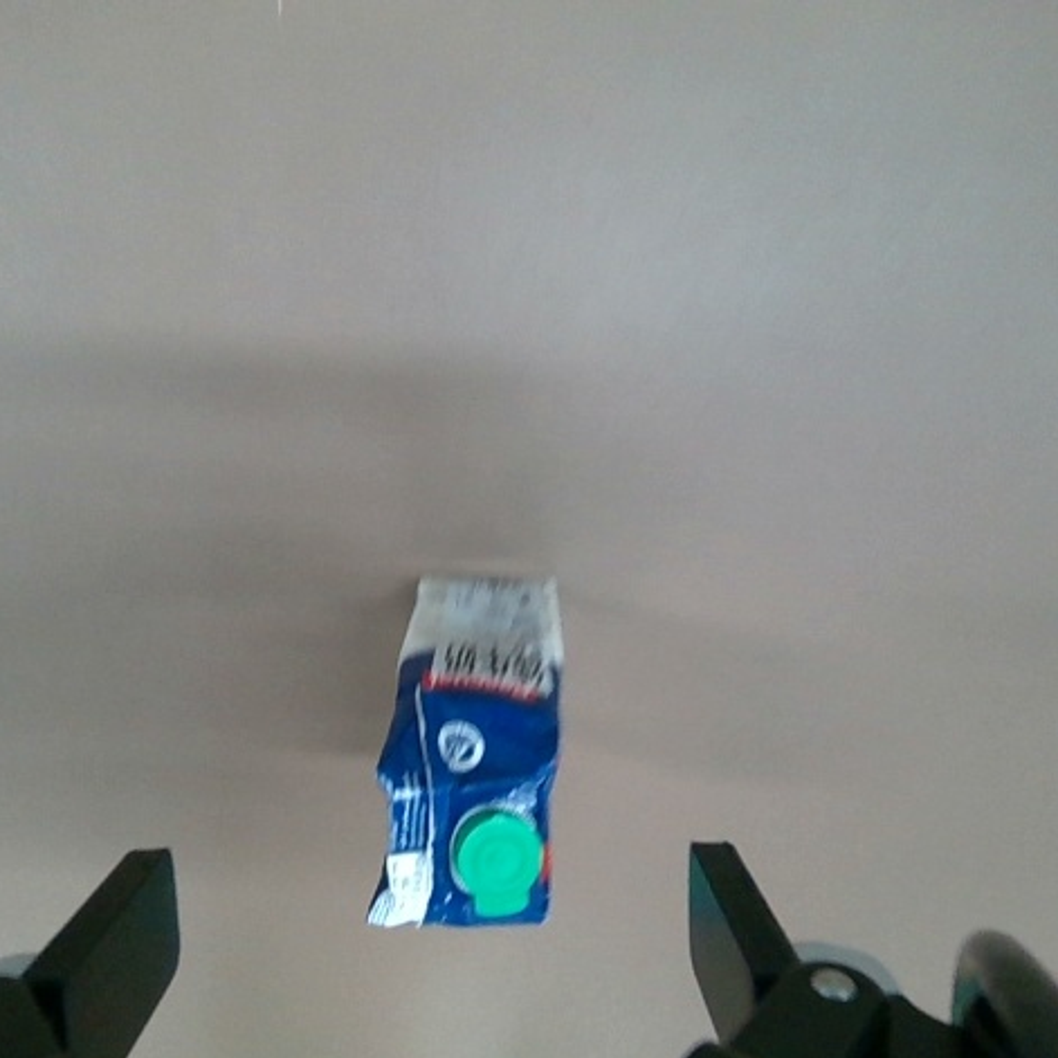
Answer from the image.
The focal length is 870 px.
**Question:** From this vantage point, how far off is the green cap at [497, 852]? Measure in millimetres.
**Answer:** 303 millimetres

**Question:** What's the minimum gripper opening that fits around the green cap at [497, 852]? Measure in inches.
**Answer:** 1.2 inches

